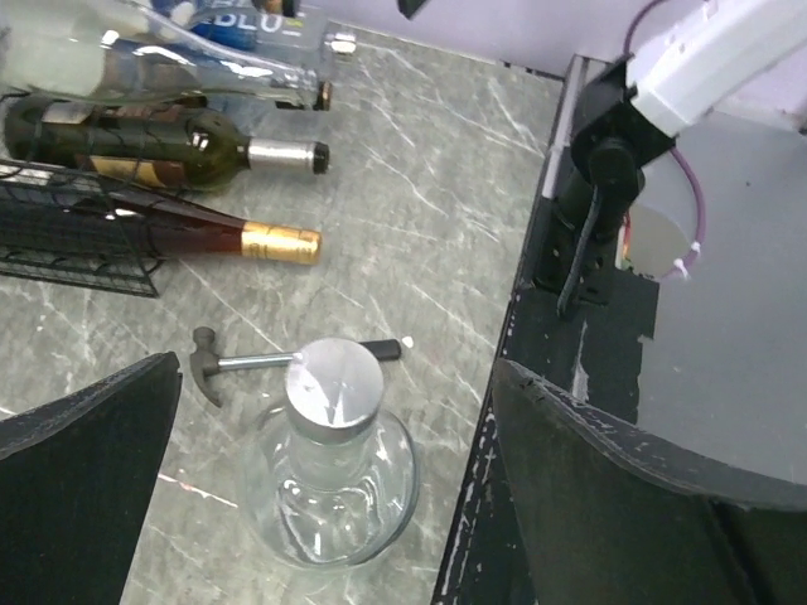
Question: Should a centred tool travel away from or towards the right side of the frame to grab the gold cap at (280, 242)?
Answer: away from

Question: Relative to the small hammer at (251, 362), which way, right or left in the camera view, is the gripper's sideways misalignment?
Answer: right

